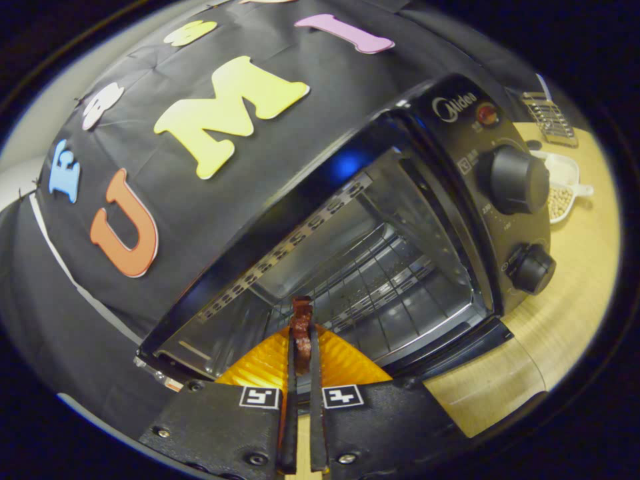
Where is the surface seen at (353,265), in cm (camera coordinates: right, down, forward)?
(4.6, 4.0, 28.9)

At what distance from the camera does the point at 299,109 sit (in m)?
0.398

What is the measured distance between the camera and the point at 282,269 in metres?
0.335

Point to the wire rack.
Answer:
(385, 281)

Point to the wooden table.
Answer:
(571, 293)

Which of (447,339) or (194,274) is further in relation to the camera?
(194,274)

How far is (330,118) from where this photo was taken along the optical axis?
1.334ft

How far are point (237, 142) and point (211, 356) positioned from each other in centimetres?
47.2

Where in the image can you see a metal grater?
[550, 119]

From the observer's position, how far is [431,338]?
133 mm

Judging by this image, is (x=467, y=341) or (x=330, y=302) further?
(x=330, y=302)

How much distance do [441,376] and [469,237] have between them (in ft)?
0.467

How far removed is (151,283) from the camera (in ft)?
1.566

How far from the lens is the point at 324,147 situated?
425 mm

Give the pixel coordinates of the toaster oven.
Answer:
(378, 220)

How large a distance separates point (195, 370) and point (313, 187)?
0.712ft

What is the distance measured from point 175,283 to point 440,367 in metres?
0.614

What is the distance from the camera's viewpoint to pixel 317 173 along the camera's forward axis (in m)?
0.080

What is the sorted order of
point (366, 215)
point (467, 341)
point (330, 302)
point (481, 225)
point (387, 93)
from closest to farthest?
point (481, 225) → point (467, 341) → point (330, 302) → point (366, 215) → point (387, 93)

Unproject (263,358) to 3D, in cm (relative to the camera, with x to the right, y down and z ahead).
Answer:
(-2.8, 7.0, 9.2)

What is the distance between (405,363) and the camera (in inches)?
5.28
